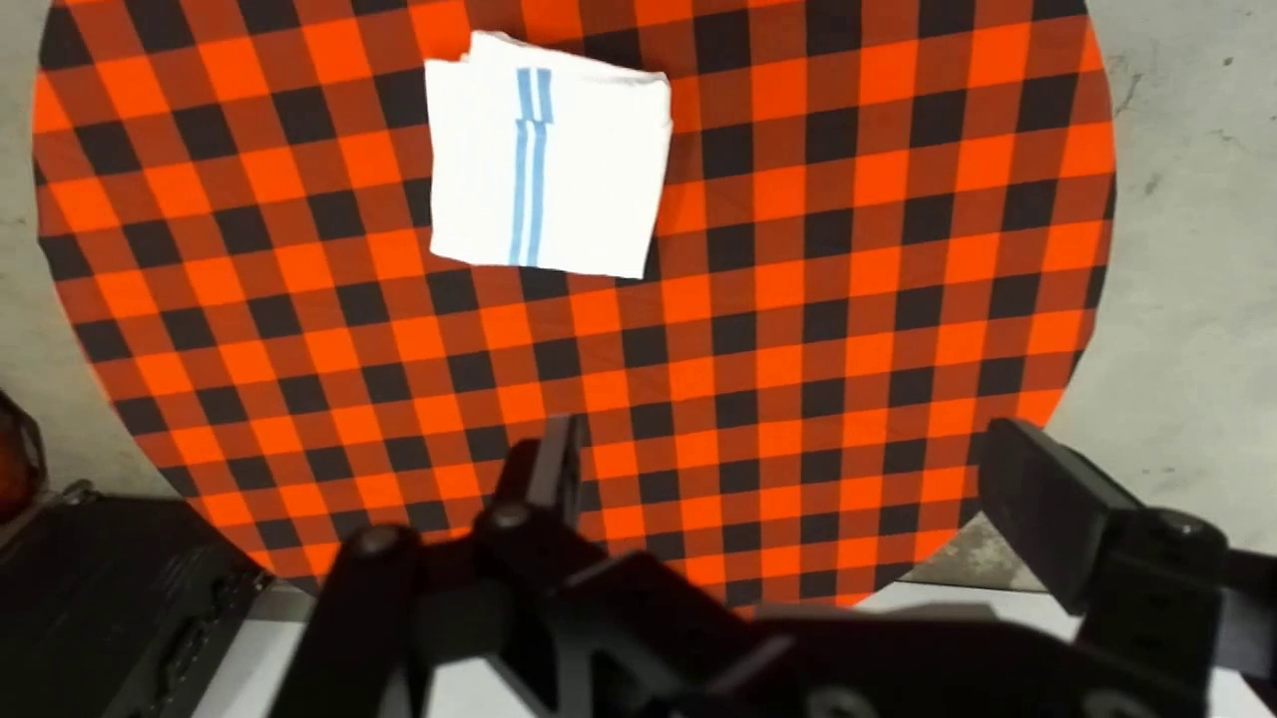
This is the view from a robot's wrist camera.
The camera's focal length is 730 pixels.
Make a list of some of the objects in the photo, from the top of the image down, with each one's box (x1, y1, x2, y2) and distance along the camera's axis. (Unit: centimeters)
- folded white cloth: [425, 31, 671, 278], 53.9 cm
- black plastic case: [0, 487, 271, 718], 136.8 cm

